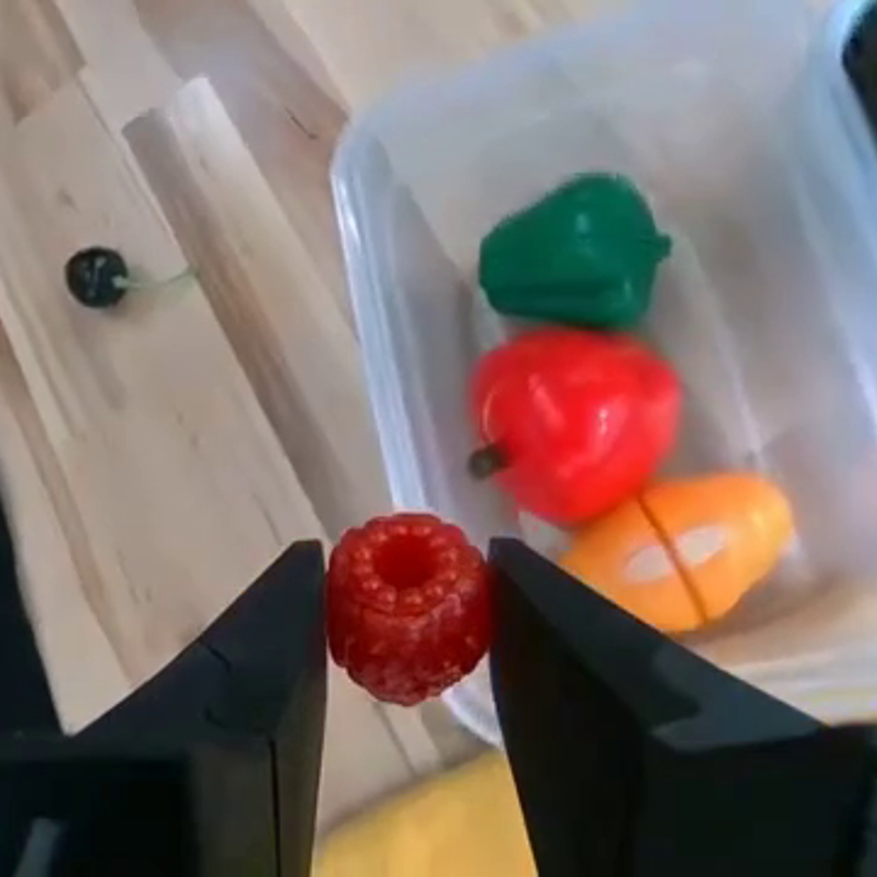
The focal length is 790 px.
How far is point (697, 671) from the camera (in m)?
0.068
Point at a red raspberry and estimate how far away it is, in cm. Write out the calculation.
Position in the image: (403, 605)
Edges: (408, 512), (408, 705)
Apparent size = 705 − 512 = 193 px
Actual size ≈ 2.4 cm
Distance from the camera = focal length × actual size / apparent size = 790 × 2.4 / 193 = 9.8 cm
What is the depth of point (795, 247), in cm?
25.5
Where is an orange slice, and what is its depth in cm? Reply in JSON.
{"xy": [673, 546], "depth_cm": 21.7}
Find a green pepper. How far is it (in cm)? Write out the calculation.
Position in the image: (573, 249)
Edges: (483, 238), (662, 258)
Apparent size = √((662 − 483)² + (258 − 238)²) = 180 px
Actual size ≈ 5.4 cm
Distance from the camera = focal length × actual size / apparent size = 790 × 5.4 / 180 = 23.7 cm
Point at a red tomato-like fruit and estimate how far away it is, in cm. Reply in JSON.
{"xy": [576, 420], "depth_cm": 21.4}
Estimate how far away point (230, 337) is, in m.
0.311
